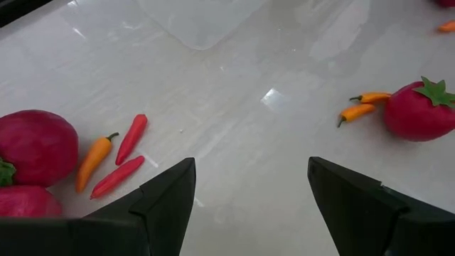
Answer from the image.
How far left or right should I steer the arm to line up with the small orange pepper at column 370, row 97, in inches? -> Right 6.5 inches.
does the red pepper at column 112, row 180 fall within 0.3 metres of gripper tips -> Yes.
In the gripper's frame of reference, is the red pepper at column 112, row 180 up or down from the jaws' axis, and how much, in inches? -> Down 2.5 inches.
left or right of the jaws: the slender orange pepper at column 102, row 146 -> Left.
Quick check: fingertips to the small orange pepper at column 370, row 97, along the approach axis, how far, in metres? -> ~0.188 metres.
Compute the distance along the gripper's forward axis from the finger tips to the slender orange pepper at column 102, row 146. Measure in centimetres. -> ~11.0 centimetres.
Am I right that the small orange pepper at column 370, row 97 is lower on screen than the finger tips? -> No.
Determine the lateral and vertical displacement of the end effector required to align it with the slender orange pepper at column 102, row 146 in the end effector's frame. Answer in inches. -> Left 5.4 inches, down 1.5 inches.
